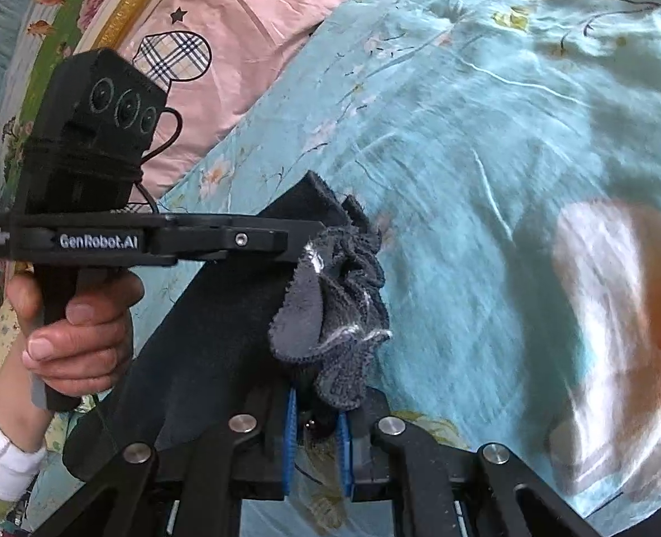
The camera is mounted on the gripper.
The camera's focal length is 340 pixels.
[request] Looking at this photo, what's the depth of the spot at pixel x=469, y=152 (centimeters)? Digits only.
[reply] 12.5
[request] Find the distance between the spot at pixel x=168, y=476 and the camera. Report lengths in centimeters. Digits only.
[reply] 6.3
[request] What is the direct line distance between the spot at pixel x=236, y=243 and the spot at pixel x=168, y=476 (centimeters)? Digits only.
[reply] 8.8
[request] the spot at pixel x=395, y=155 further from lens than the spot at pixel x=236, y=243
[reply] Yes.
